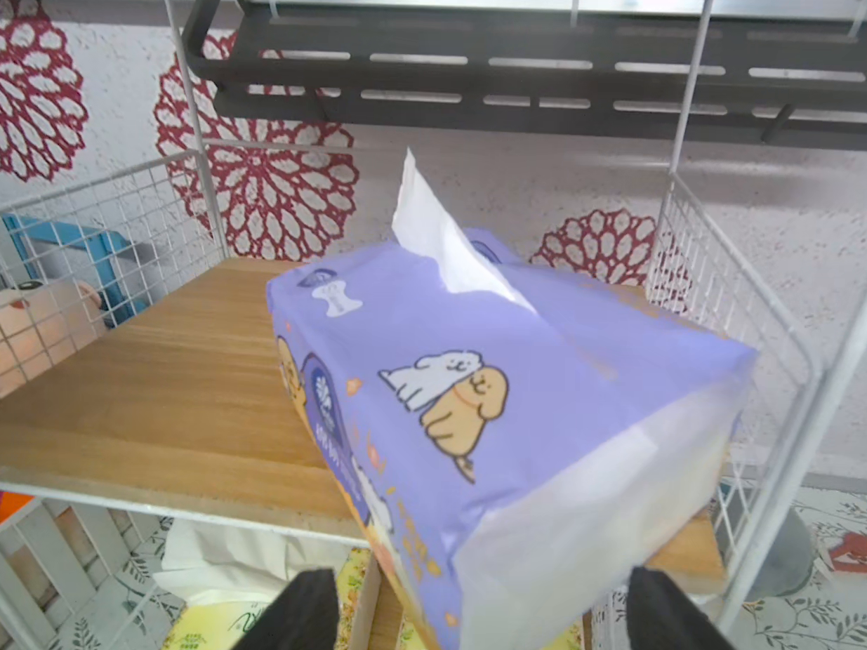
[INFO] jaw tip to the lavender tissue pack distance (metres): 0.041
